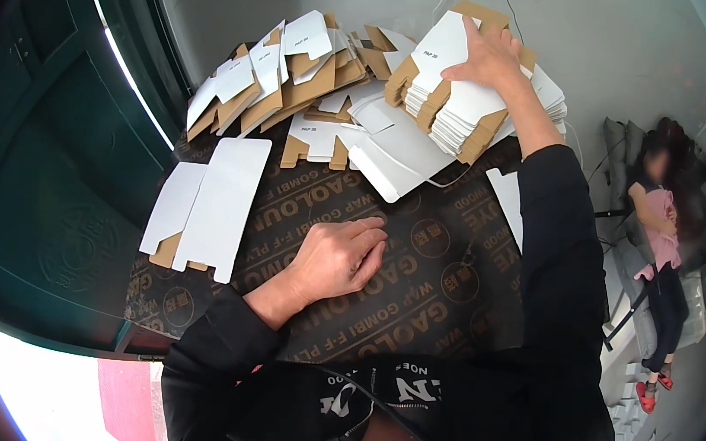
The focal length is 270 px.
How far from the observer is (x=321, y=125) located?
46.1 cm

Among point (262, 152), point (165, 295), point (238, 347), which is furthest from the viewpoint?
point (262, 152)

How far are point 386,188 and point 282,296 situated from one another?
0.704ft

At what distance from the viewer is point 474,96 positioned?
0.33 meters

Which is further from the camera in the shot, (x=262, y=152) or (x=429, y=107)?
(x=262, y=152)

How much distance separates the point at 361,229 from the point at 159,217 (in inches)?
13.62

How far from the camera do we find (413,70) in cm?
38.1

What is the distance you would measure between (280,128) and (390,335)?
40.1 centimetres

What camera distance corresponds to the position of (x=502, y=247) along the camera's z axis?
0.39m

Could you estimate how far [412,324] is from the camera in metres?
0.34

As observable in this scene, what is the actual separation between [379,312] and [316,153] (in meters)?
0.27

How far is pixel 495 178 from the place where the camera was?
42.8 cm

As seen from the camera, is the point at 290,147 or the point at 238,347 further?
the point at 290,147

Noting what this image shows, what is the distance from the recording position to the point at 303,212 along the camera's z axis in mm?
404

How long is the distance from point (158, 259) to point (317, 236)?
284mm

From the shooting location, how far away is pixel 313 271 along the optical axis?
0.28 meters

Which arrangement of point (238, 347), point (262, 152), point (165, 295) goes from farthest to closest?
point (262, 152) → point (165, 295) → point (238, 347)

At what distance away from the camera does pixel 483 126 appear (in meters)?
0.33

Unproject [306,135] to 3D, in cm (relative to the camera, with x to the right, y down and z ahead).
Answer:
(-8.3, -14.9, 45.2)

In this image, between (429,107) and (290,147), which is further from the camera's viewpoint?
(290,147)

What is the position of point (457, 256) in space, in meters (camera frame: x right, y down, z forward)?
(0.159, 0.057, 0.382)

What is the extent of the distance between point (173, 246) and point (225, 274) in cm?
11.3

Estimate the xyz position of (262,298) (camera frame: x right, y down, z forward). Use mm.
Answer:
(-104, 89, 285)
